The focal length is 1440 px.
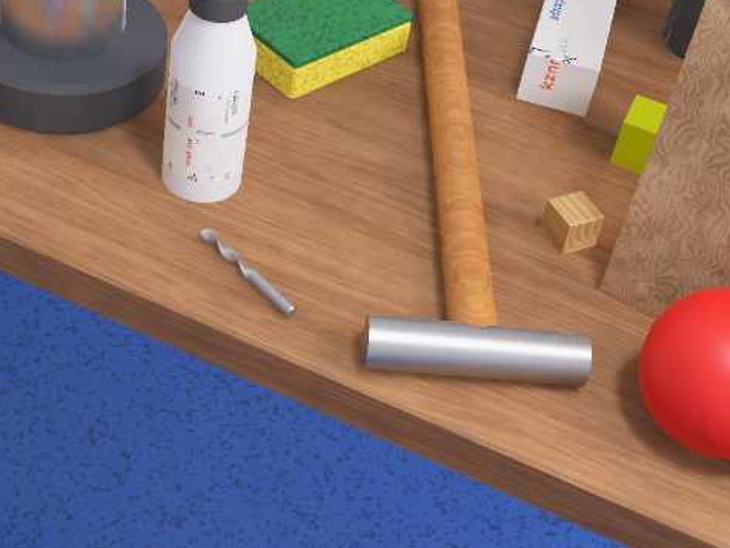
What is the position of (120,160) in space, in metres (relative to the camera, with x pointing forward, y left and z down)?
(0.799, 0.137, -0.064)

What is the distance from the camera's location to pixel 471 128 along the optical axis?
0.833m

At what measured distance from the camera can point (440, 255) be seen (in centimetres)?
78.2

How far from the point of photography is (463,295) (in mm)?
728

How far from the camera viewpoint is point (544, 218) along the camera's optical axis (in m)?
0.802

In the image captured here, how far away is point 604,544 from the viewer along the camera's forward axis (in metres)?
1.759

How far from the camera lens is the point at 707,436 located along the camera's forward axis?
67.2 centimetres

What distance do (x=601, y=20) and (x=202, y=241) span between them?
310 millimetres

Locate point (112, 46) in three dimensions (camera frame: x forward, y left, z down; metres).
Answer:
(0.814, 0.144, -0.130)

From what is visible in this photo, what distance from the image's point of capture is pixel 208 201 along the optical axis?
2.573 feet

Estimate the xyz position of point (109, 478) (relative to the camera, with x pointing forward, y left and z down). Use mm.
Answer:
(1715, 304, 244)

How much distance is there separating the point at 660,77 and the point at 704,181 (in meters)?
0.244

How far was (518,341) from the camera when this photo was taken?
2.322 feet

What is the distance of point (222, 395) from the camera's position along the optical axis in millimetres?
1832
